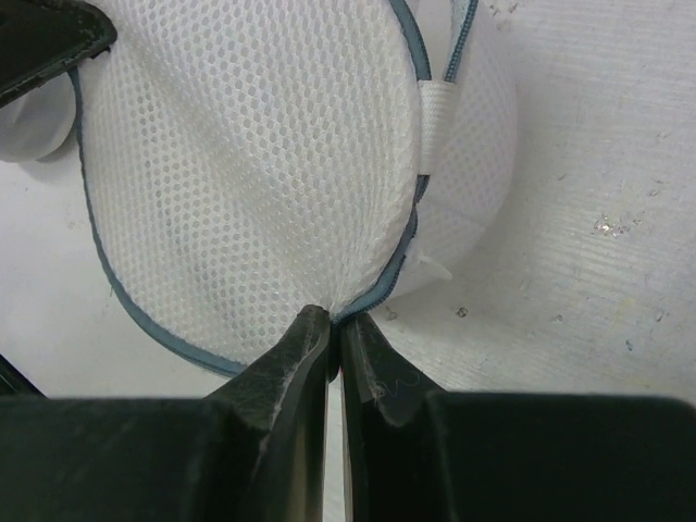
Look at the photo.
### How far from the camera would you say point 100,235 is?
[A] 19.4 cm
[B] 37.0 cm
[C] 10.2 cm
A

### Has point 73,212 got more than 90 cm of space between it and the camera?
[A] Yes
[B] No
B

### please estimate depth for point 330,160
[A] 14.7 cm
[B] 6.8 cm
A

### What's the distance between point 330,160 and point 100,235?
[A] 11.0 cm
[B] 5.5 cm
A

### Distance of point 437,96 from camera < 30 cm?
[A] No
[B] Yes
B

